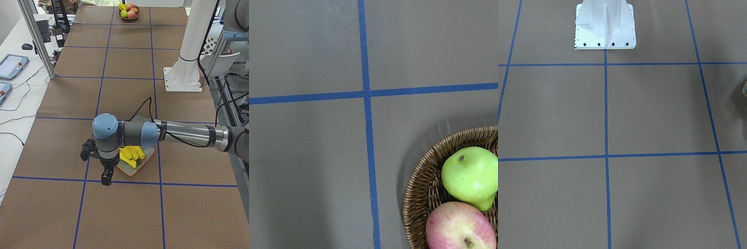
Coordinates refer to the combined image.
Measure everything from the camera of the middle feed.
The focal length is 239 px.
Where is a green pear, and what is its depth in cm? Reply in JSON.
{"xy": [473, 177], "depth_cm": 29.6}
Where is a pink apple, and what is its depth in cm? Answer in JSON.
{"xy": [460, 228], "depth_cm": 28.1}
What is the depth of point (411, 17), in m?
0.372
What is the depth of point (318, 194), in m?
0.355
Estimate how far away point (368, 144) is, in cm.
36.1
